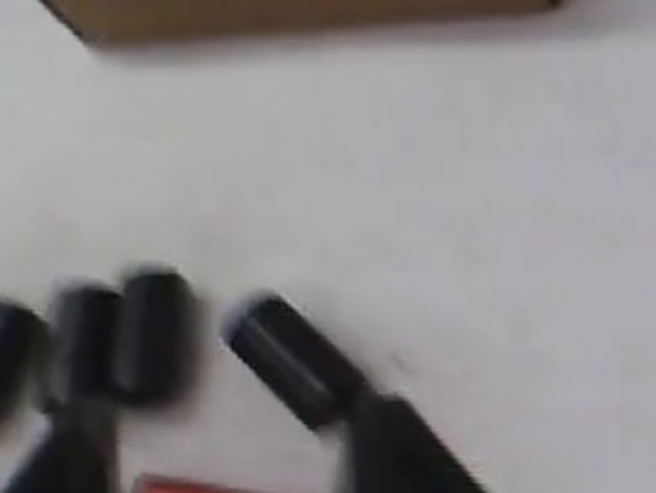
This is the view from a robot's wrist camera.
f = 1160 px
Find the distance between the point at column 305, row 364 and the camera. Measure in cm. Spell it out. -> twenty-eight centimetres
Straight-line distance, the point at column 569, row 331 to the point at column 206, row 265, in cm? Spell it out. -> ten centimetres
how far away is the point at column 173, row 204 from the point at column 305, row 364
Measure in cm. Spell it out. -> eight centimetres
